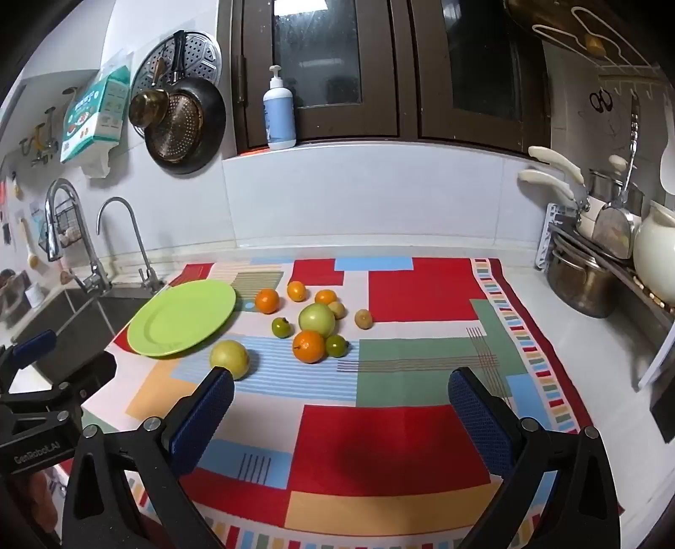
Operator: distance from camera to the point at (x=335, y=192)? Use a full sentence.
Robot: The point at (x=335, y=192) lies at roughly 49.0 centimetres from the camera.
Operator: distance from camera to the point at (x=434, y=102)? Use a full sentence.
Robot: The point at (x=434, y=102) lies at roughly 42.1 centimetres from the camera.
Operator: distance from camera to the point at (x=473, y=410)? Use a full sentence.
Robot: The point at (x=473, y=410) lies at roughly 7.9 centimetres from the camera.
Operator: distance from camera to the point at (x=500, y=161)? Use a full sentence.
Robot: The point at (x=500, y=161) lies at roughly 41.3 centimetres from the camera.
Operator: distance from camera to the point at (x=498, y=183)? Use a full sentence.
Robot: The point at (x=498, y=183) lies at roughly 43.9 centimetres from the camera.
